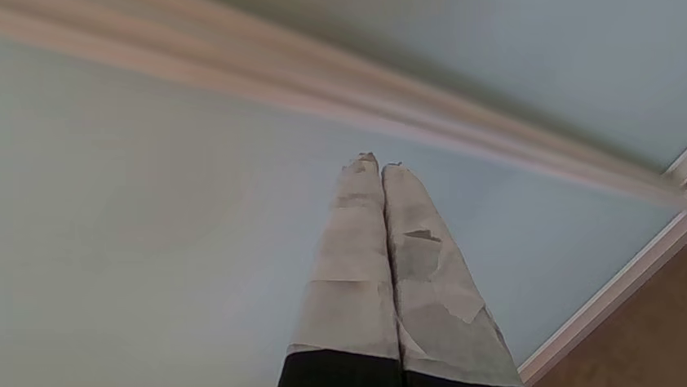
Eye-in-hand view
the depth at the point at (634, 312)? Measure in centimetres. 70.6 centimetres
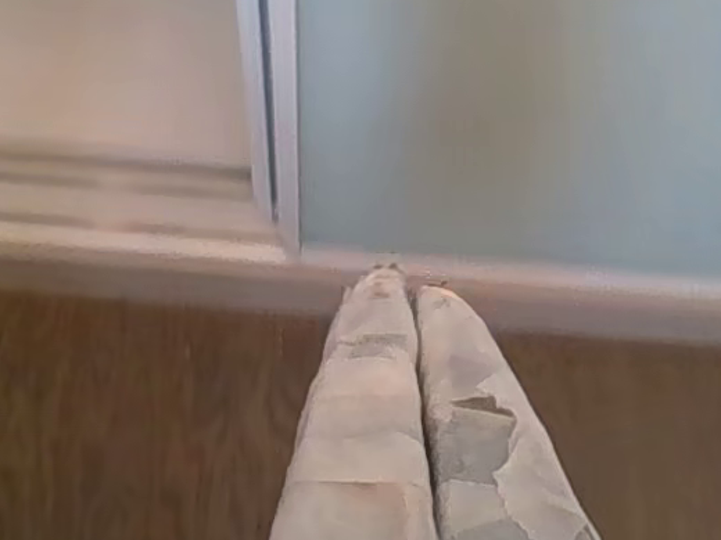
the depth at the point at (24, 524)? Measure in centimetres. 69.7 centimetres
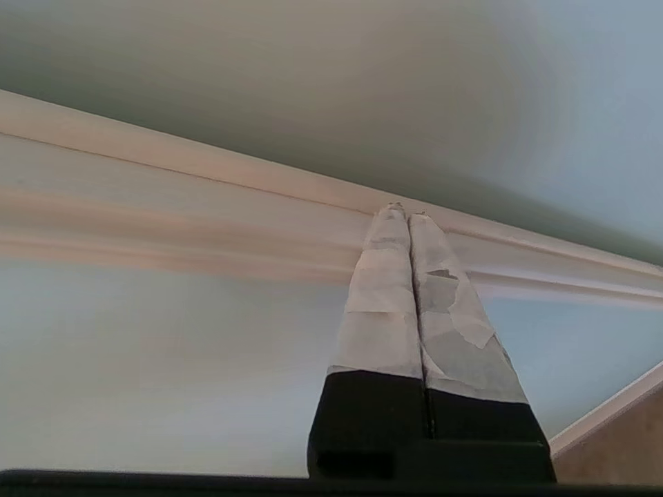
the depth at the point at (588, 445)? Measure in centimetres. 61.5 centimetres
